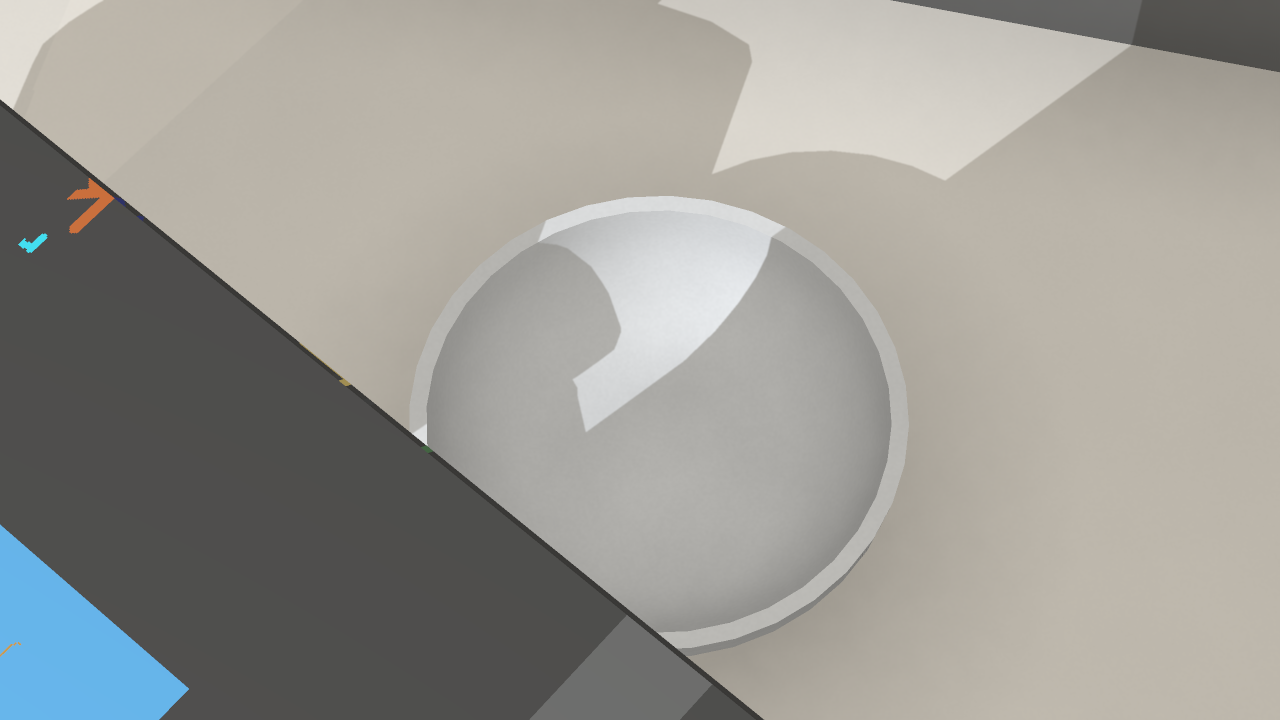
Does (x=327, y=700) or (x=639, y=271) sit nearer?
(x=327, y=700)

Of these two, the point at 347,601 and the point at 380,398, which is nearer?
the point at 347,601

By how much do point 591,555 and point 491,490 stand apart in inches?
0.84

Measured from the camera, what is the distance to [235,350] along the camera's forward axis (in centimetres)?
35.4

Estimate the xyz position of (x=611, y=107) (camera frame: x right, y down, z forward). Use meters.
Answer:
(-0.005, -0.048, 0.613)

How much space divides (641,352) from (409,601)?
0.248 m

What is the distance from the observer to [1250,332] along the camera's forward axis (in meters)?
0.590

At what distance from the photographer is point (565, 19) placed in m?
0.622

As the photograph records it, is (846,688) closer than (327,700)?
No

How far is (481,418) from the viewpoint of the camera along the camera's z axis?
0.573 m

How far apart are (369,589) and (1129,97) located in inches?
12.10

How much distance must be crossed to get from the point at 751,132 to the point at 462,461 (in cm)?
9.2

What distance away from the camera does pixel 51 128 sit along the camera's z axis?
0.613m

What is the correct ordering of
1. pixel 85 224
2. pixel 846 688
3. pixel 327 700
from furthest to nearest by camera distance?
pixel 846 688
pixel 85 224
pixel 327 700

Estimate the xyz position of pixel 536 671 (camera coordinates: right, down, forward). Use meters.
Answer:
(-0.011, 0.033, 0.337)

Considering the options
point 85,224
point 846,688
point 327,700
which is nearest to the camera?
point 327,700

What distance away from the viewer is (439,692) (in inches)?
13.23

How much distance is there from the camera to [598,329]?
0.584 m

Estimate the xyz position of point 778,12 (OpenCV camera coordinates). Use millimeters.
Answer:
(27, -68, 622)

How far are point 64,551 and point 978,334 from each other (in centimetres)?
27.8

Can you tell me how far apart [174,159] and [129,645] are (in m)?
0.282

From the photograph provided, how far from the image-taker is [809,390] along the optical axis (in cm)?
57.7

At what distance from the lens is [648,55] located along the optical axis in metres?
0.618
